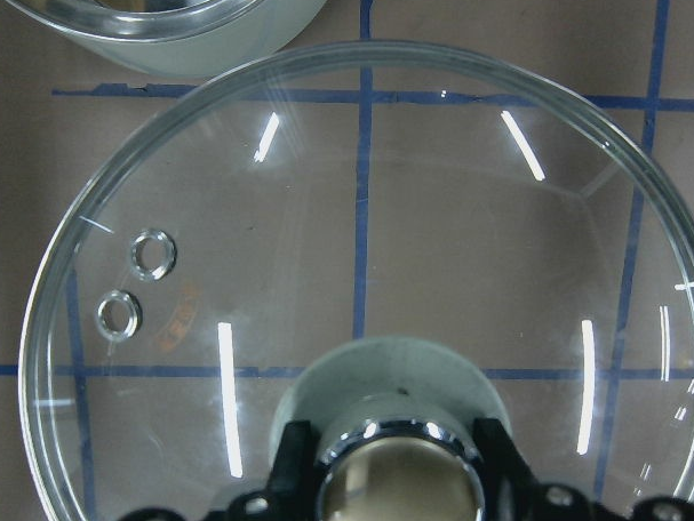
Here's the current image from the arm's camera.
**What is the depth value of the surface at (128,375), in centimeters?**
42.3

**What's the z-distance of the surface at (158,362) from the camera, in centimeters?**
42.0

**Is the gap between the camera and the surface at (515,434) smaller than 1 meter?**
yes

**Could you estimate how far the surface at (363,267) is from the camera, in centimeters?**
45.4

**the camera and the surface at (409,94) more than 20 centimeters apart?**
yes

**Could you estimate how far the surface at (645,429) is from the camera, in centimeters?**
49.0

